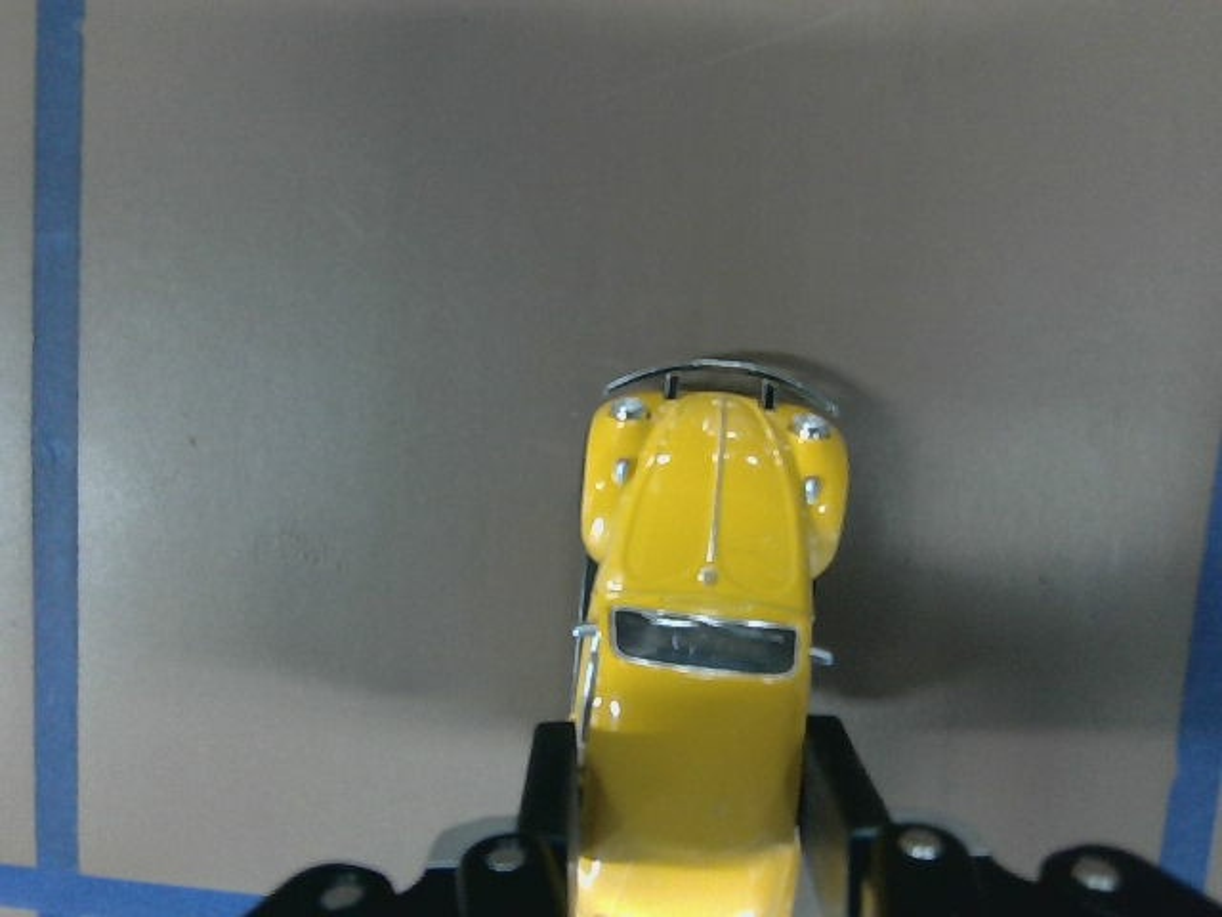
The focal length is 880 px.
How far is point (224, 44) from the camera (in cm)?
17.5
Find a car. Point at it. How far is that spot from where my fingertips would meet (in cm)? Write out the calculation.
Where the fingertips would meet: at (684, 779), depth: about 16.0 cm
Car: at (703, 650), depth: about 14.3 cm
Ahead = object depth - fingertip depth = 14.3 - 16.0 = -1.7 cm
Right of the fingertips: about 0.2 cm
Down from the fingertips: about -2.7 cm
Total distance = sqrt(ahead^2 + right^2 + down^2) = sqrt((-1.7)^2 + 0.2^2 + (-2.7)^2) = 3.2 cm
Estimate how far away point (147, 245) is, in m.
0.181
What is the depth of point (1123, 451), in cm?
17.4
